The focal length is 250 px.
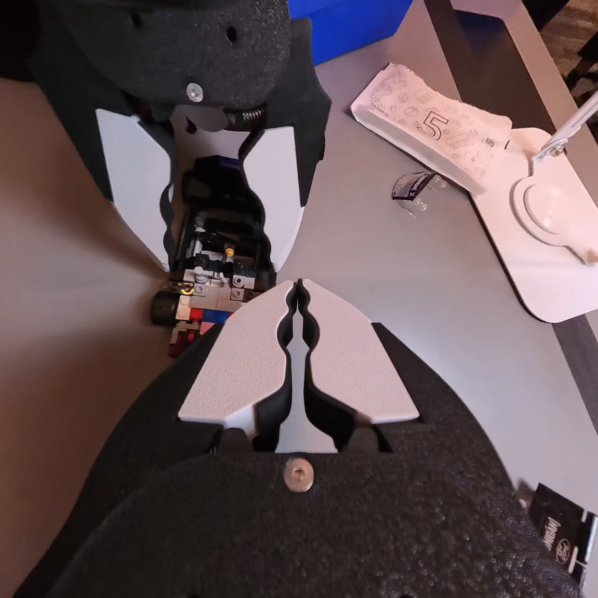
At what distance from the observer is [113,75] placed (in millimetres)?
90

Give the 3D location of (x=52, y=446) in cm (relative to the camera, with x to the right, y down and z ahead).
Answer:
(-14.7, 8.8, 15.0)

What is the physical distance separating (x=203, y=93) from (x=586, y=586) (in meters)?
0.391

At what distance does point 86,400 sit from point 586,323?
0.436 m

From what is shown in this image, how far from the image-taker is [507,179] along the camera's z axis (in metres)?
0.282

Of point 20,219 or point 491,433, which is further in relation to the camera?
point 491,433

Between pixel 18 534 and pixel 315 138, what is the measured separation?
0.260m

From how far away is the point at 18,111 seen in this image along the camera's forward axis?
0.662 feet

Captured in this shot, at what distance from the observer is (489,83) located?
0.332 m

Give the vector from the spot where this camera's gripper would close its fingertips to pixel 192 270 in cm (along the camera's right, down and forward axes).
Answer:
(-7.0, -1.0, 2.1)

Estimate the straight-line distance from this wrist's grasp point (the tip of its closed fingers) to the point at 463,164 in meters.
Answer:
0.255

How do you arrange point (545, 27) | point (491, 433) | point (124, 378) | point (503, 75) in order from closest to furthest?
point (124, 378) → point (491, 433) → point (503, 75) → point (545, 27)

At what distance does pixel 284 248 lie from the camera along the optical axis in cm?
16.0

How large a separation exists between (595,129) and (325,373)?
261.7 centimetres

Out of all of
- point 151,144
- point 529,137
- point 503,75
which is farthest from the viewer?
point 503,75

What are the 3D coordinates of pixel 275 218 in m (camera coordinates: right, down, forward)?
(-0.013, -0.046, 0.145)

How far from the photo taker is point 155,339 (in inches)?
6.92

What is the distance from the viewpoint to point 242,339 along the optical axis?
89 mm

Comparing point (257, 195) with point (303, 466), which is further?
point (257, 195)

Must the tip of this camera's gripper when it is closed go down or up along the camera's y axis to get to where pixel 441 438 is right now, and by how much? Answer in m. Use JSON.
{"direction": "down", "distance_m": 0.041}

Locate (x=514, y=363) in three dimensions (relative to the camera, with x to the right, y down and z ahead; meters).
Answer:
(0.193, 0.057, 0.225)

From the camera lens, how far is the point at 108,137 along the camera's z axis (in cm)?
10.7

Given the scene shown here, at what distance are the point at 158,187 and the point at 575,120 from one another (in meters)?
0.390

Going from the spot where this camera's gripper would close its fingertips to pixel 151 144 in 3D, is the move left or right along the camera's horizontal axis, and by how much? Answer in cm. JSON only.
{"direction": "left", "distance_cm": 6.5}

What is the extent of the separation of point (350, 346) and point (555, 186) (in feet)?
1.234

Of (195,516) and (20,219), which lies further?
(20,219)

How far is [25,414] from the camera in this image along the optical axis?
0.496 feet
